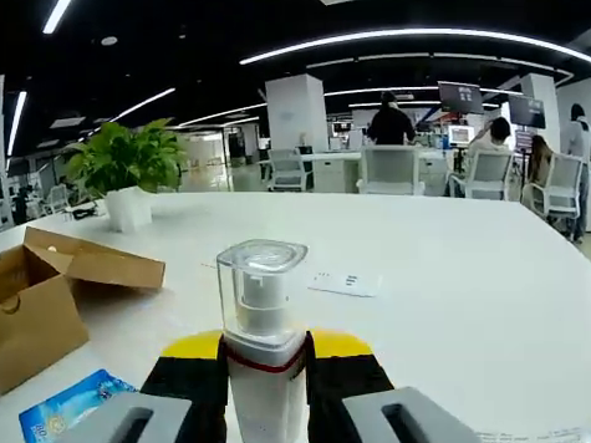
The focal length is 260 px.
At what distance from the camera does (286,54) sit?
13.281ft

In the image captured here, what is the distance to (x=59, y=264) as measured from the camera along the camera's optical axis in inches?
9.15

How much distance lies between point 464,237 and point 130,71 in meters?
4.703

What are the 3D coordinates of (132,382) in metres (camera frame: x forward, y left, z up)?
(0.172, 0.144, -0.151)

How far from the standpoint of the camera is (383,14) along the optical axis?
2451 mm

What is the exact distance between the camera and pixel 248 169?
17.309 feet

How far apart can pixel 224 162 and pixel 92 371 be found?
5326 millimetres

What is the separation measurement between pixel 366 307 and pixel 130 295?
1.083 ft

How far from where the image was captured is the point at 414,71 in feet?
15.212

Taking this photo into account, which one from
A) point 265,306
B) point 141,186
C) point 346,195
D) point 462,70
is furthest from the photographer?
point 462,70

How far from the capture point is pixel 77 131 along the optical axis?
444.1 centimetres

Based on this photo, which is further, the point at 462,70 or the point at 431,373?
the point at 462,70

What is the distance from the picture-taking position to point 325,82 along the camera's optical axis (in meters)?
5.494

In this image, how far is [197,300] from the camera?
0.318m

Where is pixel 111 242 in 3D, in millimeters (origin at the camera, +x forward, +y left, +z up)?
(569, 484, -58)

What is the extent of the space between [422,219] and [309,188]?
279.6 centimetres

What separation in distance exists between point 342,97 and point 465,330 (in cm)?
614.6

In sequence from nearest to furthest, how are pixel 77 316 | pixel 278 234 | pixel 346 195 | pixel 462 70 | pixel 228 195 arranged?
pixel 77 316 → pixel 278 234 → pixel 346 195 → pixel 228 195 → pixel 462 70

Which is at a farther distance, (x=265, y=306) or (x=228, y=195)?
(x=228, y=195)

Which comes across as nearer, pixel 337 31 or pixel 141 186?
pixel 141 186

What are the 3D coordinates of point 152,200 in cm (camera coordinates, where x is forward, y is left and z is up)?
(114.3, 69.5, 10.0)

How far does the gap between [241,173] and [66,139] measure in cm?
457.2

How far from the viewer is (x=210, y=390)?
0.064m
